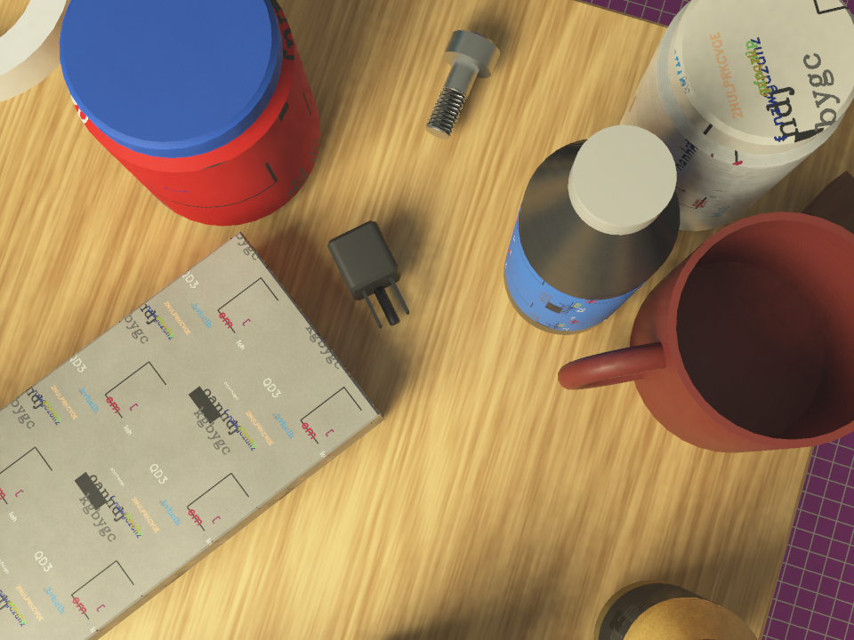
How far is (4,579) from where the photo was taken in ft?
1.479

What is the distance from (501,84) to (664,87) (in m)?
0.128

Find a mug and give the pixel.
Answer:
[745,339]

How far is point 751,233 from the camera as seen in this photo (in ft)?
1.437

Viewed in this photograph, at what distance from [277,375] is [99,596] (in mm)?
109

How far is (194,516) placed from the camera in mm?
453

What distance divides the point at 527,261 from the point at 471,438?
11.5cm

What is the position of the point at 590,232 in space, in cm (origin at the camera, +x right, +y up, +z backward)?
(5.0, 2.7, -35.6)

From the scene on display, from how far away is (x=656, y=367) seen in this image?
42.4 cm

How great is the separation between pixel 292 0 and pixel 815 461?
0.917 m

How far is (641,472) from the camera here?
49.1 centimetres

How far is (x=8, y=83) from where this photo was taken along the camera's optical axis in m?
0.503

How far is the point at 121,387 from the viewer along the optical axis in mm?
460

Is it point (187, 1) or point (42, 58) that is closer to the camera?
point (187, 1)

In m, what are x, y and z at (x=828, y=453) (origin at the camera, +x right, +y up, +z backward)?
(0.432, -0.144, -1.247)

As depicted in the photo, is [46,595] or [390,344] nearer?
[46,595]

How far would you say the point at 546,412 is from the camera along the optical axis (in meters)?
0.495

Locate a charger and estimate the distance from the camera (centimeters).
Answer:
(368, 268), 47.4 centimeters

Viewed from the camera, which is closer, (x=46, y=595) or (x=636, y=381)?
(x=46, y=595)
